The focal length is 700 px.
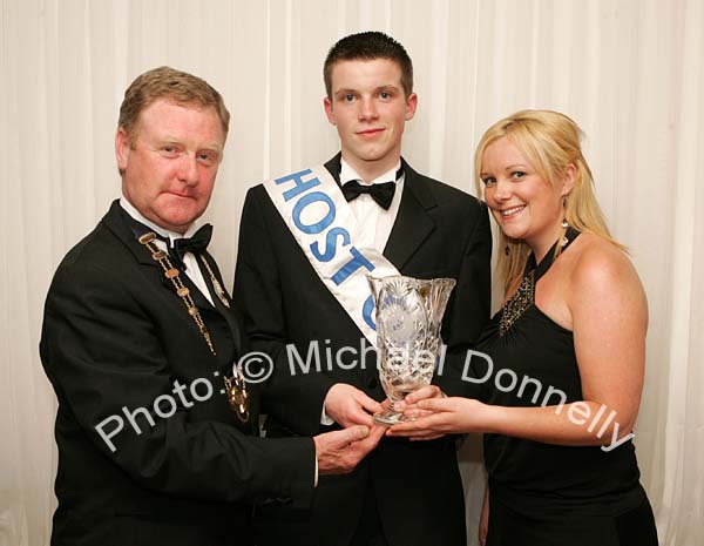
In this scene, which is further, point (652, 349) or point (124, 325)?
point (652, 349)

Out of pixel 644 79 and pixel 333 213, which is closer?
pixel 333 213

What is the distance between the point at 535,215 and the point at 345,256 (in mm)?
508

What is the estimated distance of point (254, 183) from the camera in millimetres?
2381

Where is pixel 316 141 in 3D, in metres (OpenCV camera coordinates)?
(-0.12, -0.45, 2.37)

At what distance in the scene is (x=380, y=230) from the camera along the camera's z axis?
1933 mm

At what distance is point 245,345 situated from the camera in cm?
174

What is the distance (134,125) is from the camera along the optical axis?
1546mm

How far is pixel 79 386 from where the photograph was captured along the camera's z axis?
4.41 ft

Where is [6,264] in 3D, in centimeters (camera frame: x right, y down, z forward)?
(-120, -3, 241)

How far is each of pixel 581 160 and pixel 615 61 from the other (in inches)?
29.5

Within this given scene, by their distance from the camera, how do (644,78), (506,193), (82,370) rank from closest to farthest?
1. (82,370)
2. (506,193)
3. (644,78)

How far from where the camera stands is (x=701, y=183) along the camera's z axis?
230 centimetres

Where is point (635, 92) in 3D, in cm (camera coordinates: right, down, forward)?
(94, -60, 231)

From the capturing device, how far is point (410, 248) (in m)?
1.82

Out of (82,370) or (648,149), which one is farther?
(648,149)

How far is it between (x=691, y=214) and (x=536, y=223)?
88 centimetres

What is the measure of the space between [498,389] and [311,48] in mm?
1289

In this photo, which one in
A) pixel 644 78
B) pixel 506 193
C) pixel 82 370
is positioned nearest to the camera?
pixel 82 370

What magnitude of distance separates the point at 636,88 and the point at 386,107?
0.98 m

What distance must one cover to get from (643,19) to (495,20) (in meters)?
0.49

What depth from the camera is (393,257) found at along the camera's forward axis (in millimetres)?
1827

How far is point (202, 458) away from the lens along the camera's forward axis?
1.39m
